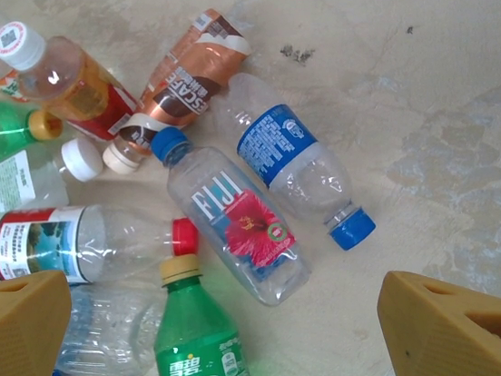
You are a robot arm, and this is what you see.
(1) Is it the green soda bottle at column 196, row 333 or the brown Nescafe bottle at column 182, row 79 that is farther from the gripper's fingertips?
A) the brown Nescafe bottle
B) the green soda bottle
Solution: A
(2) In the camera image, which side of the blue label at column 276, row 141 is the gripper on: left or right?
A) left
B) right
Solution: A
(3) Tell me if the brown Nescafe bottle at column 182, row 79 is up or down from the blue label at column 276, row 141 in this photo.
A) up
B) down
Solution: A
